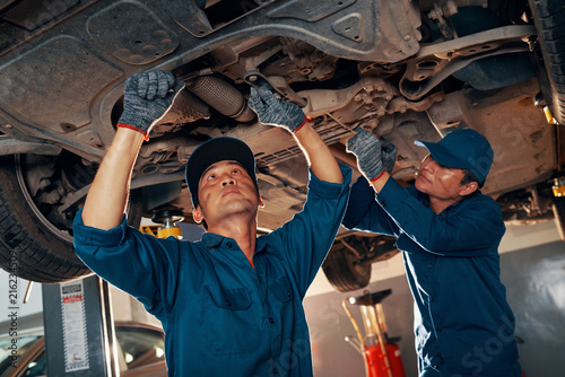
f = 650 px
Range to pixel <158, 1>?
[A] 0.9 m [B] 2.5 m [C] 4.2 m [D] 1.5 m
[D] 1.5 m
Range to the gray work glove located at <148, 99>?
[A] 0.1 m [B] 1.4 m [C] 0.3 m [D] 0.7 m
[B] 1.4 m
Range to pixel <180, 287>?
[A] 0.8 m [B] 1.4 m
[B] 1.4 m
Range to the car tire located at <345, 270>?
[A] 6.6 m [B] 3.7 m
[B] 3.7 m
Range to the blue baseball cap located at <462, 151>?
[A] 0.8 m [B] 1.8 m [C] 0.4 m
[B] 1.8 m
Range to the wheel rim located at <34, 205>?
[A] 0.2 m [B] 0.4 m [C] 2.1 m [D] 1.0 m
[C] 2.1 m
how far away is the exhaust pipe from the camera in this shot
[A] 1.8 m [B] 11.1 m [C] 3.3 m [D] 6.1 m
[A] 1.8 m
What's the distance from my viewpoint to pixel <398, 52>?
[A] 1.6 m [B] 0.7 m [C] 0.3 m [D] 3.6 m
[A] 1.6 m
